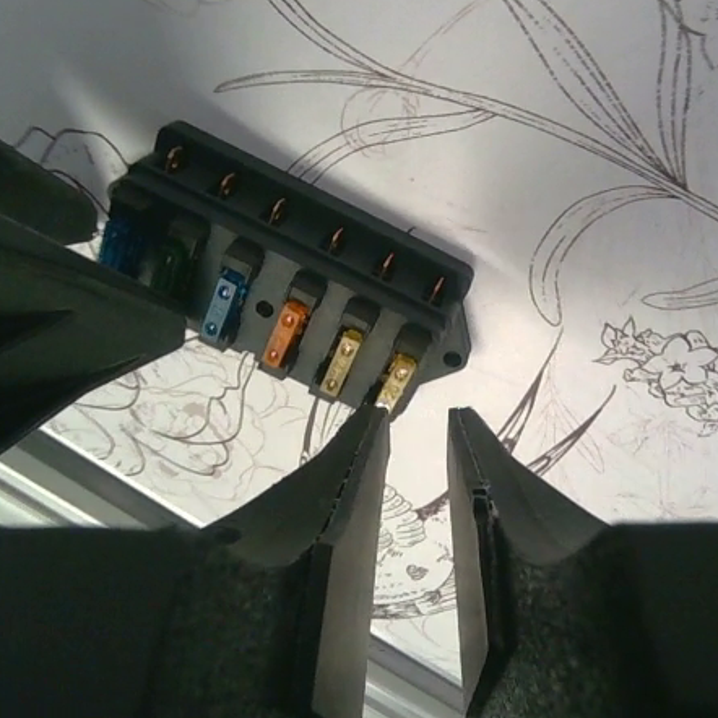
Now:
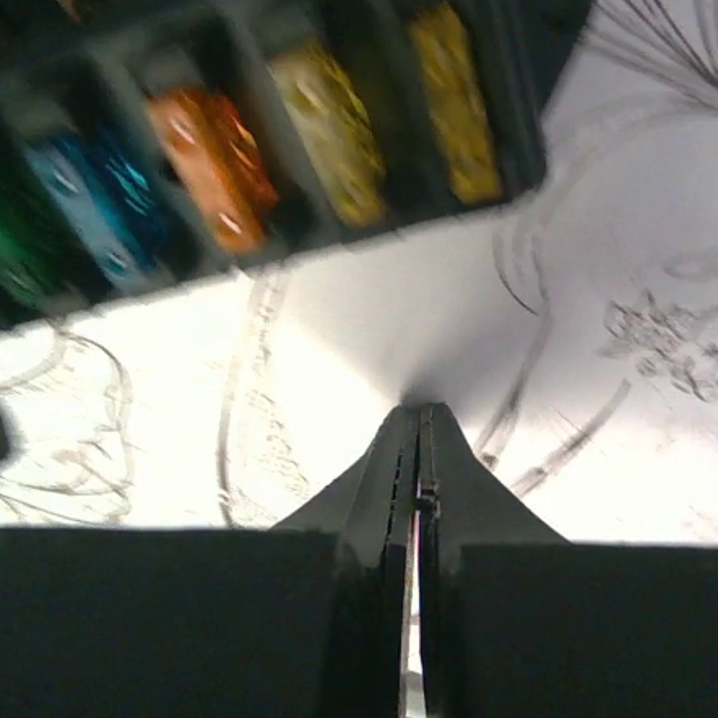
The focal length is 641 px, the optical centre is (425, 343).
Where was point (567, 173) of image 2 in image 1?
[576, 226]
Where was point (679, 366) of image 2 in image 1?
[652, 376]
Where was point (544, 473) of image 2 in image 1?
[550, 459]
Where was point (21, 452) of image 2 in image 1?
[162, 403]
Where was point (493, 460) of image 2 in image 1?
[513, 442]
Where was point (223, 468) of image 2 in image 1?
[308, 433]
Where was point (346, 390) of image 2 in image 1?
hidden
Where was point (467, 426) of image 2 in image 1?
[496, 411]
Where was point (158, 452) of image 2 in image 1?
[264, 412]
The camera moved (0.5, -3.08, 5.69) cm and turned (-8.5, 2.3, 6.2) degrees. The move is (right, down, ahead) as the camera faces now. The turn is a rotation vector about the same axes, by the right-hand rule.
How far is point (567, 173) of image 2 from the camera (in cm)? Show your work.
In image 1: (576, 226)
Lens distortion: small
With the camera's turn undone = (576, 226) rotated by (8.5, -2.3, -6.2) degrees = (536, 111)
Disparity in y = 111 - 173 = -62 px
Pixels from centre = 111 - 343 = -232 px
Depth = (focal length * move down - pixels from centre * move ahead) / disparity = (641 * (-3.08) - (-232) * 5.69) / (-62) = (-1974.28 - (-1320.08)) / (-62) = -654.2 / (-62) = 10.6 cm
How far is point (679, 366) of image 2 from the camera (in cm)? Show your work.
In image 1: (652, 376)
Lens distortion: small
With the camera's turn undone = (652, 376) rotated by (8.5, -2.3, -6.2) degrees = (622, 258)
Disparity in y = 258 - 366 = -108 px
Pixels from centre = 258 - 343 = -85 px
Depth = (focal length * move down - pixels from centre * move ahead) / disparity = (641 * (-3.08) - (-85) * 5.69) / (-108) = (-1974.28 - (-483.65)) / (-108) = -1490.63 / (-108) = 13.8 cm
